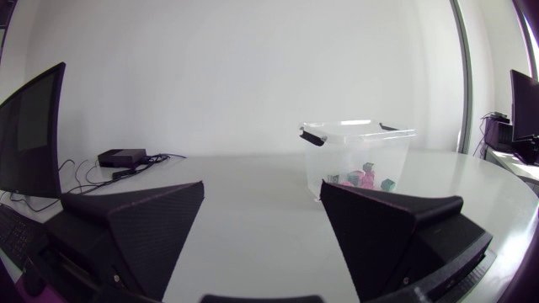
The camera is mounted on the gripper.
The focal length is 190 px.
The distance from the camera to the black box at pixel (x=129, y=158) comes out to 651mm.
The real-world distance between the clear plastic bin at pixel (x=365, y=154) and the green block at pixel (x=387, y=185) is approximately 155mm.
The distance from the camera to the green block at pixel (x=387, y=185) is 410mm.
